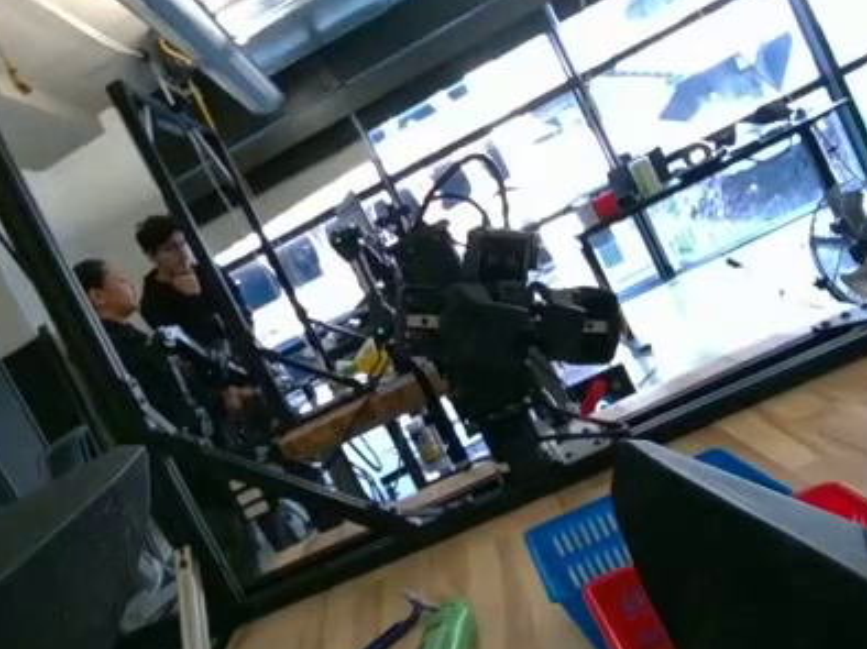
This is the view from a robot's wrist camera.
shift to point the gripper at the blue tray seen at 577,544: right 15.6 centimetres and down 23.1 centimetres
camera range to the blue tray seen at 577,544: 48.6 centimetres
